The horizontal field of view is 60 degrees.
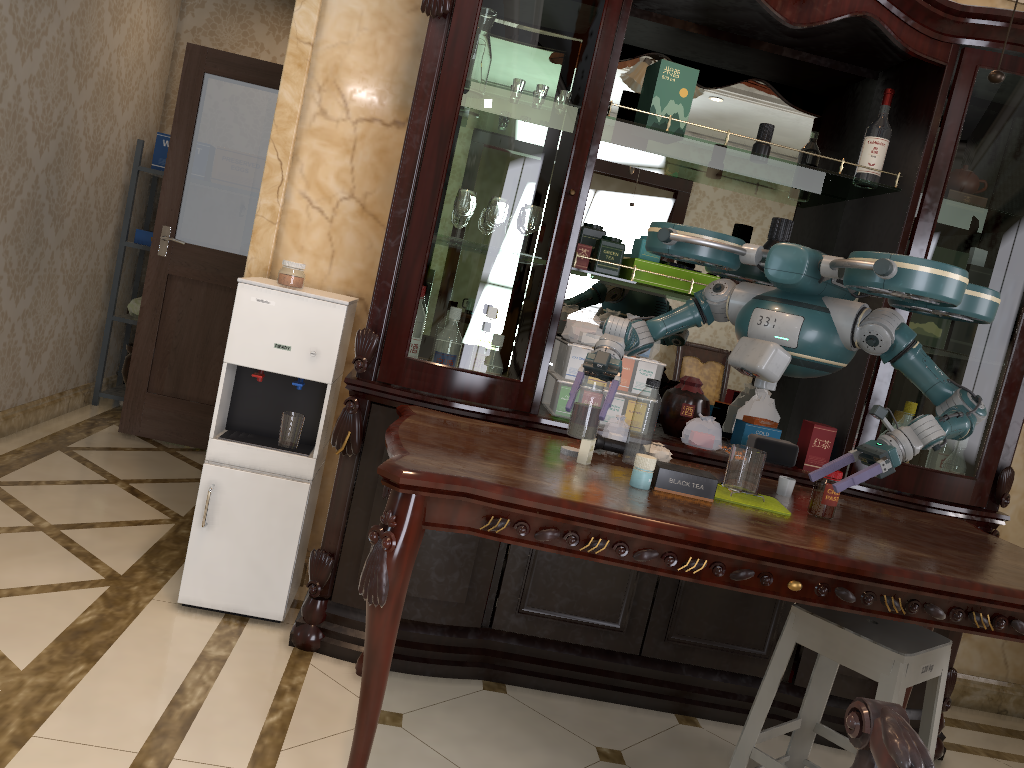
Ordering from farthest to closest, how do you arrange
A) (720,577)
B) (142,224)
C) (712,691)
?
(142,224) > (712,691) > (720,577)

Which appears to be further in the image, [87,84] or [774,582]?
[87,84]

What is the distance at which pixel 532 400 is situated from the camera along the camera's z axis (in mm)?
2576

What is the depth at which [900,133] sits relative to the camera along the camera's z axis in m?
2.741

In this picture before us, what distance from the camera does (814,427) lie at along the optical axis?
2.680 meters

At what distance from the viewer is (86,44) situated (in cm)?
403.9

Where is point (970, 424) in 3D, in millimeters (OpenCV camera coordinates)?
(956, 84, 1844)

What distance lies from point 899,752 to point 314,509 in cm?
215.6

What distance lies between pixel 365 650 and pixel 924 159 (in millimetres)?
2076

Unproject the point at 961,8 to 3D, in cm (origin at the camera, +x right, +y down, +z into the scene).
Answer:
(126.1, -105.4, 248.3)

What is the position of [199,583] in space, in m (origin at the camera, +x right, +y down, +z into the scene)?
(-0.937, 0.598, 2.651)

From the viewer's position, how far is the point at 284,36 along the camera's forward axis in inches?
204.95

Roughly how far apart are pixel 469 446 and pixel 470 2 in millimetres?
1226

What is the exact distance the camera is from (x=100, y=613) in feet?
8.267

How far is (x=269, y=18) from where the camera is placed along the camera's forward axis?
5.187 m

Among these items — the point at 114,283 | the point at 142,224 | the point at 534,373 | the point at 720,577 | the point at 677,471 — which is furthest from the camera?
the point at 142,224

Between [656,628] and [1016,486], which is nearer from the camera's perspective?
[656,628]

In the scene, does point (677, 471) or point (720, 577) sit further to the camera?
point (677, 471)

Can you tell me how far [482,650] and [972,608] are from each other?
4.468ft

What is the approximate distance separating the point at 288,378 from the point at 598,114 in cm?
122.8

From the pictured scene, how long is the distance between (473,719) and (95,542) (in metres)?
1.510

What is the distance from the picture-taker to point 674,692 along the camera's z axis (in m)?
2.704

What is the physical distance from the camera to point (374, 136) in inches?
114.04
